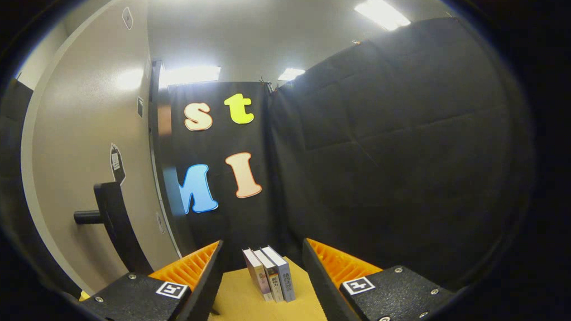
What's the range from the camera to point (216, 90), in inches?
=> 42.9
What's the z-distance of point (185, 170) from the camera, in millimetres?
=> 906
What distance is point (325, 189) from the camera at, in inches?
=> 35.0
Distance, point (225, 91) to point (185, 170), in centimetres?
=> 65.0
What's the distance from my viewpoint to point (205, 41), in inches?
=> 65.2
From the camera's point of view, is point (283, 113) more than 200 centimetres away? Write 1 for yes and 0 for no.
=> 0
